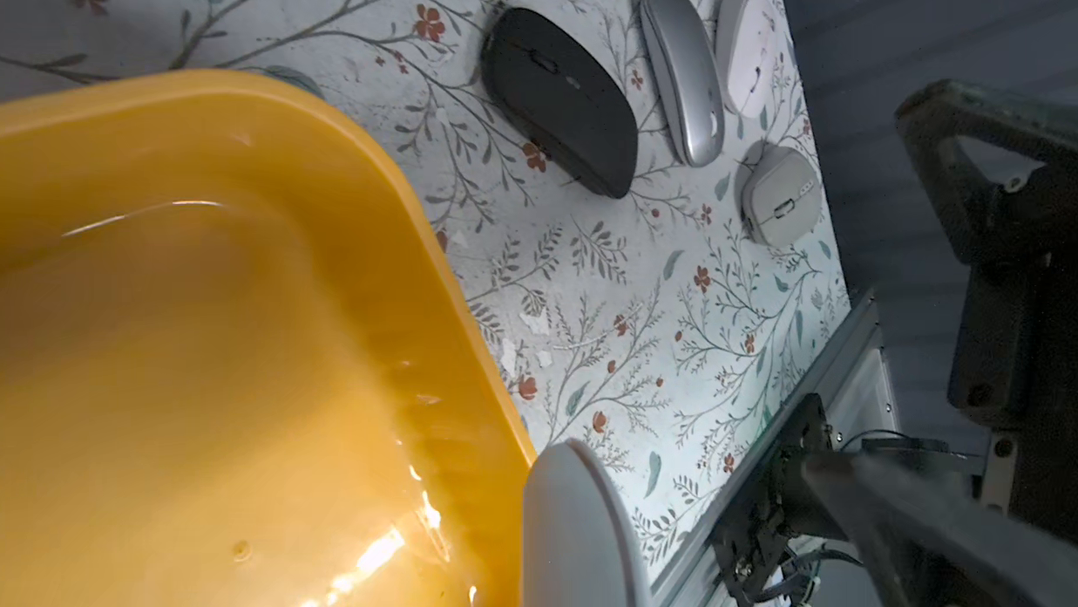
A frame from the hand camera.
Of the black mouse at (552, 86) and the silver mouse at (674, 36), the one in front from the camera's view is the black mouse.
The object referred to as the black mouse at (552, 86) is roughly 105mm long.
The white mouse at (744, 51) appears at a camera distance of 432mm.
